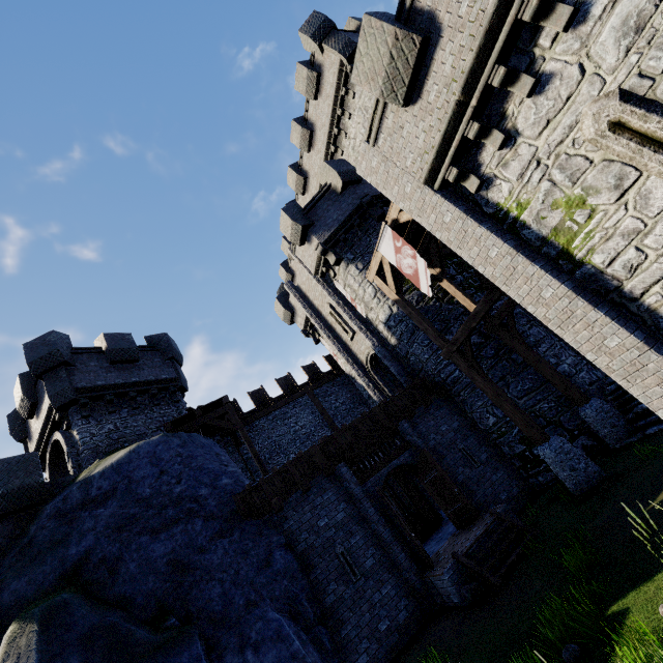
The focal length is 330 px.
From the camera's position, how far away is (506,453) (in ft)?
42.7

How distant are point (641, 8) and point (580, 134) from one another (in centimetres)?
169

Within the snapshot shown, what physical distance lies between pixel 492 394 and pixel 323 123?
1814 cm

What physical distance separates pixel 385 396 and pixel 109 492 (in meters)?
12.8

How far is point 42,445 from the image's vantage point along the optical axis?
15320 millimetres

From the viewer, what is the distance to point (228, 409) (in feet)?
51.9

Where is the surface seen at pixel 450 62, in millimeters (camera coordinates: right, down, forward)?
(2558, -5797, 7148)

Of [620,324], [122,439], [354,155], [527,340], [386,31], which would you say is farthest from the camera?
[354,155]

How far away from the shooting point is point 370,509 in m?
10.8

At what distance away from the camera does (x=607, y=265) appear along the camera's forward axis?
6598mm

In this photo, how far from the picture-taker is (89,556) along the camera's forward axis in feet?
29.0

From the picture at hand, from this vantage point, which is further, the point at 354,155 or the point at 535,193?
the point at 354,155

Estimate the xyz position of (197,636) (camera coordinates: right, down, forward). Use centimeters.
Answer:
(-289, 658, 715)

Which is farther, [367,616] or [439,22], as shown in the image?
[367,616]

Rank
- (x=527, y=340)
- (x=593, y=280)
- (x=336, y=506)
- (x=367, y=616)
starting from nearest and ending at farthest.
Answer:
1. (x=593, y=280)
2. (x=367, y=616)
3. (x=336, y=506)
4. (x=527, y=340)

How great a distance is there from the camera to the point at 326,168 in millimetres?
17609

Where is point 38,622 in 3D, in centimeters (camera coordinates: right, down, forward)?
(-597, 592, 676)

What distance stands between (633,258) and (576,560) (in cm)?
575

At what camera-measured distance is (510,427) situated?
12625 millimetres

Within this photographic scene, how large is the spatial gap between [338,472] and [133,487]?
6.59 m

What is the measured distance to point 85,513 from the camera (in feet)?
33.3

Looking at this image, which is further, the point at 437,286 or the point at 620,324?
the point at 437,286

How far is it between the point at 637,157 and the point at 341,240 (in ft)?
41.3
